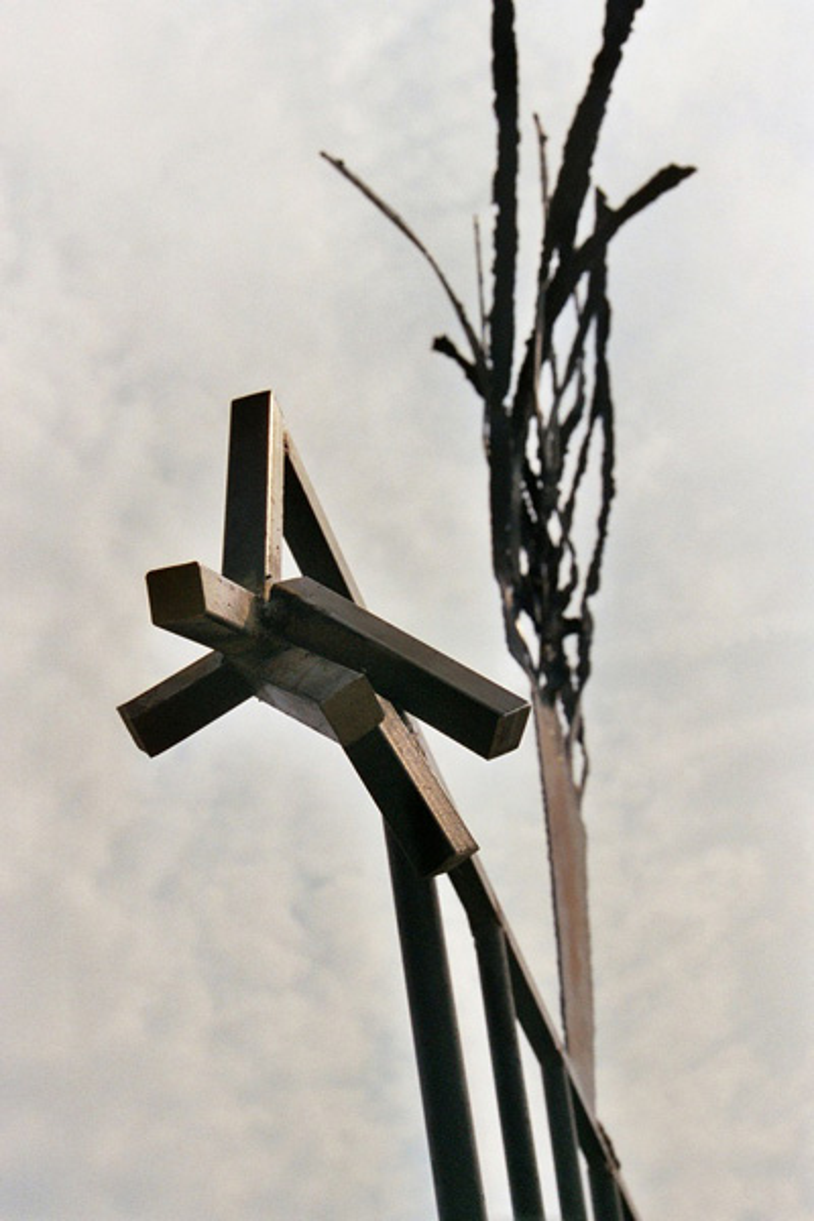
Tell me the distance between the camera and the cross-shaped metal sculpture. 181 centimeters
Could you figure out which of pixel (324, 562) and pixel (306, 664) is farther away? Pixel (324, 562)
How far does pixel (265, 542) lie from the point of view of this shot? 185 centimeters
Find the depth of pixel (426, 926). 206 centimeters
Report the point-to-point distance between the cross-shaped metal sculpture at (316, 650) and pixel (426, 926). 40 centimeters
